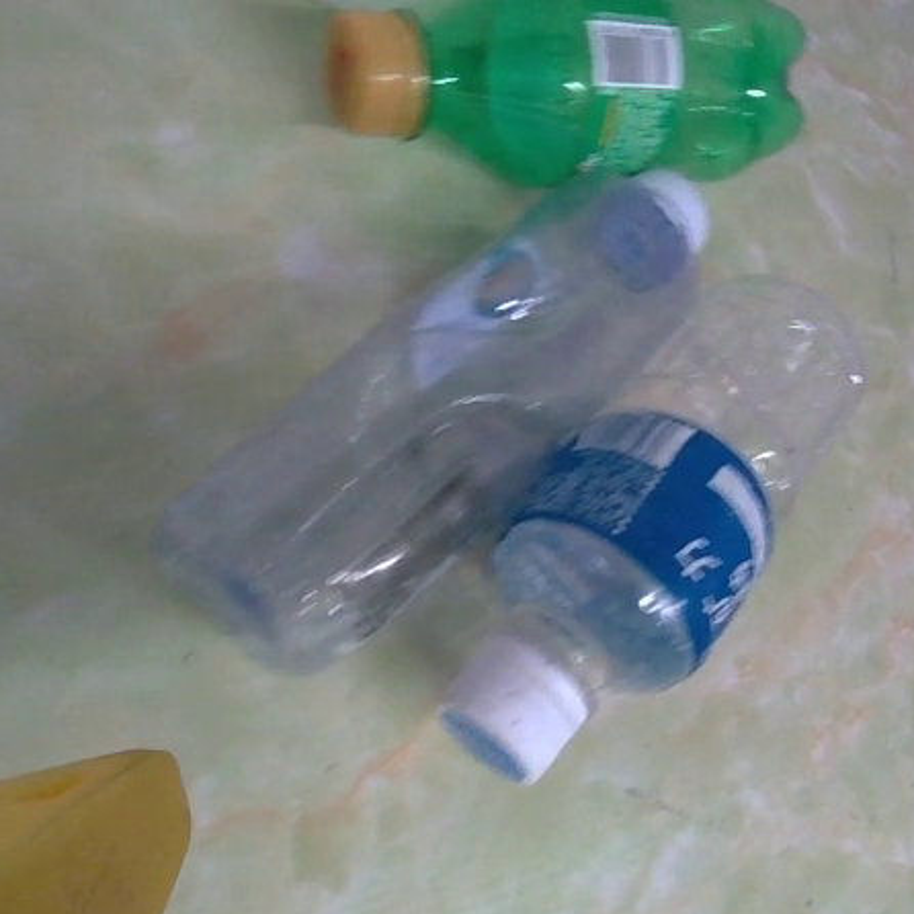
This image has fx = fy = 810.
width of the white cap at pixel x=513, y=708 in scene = 0.028 m.
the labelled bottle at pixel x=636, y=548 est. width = 0.060 m.
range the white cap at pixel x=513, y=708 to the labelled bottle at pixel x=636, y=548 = 0.045 m.
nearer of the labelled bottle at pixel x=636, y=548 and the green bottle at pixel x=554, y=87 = The labelled bottle.
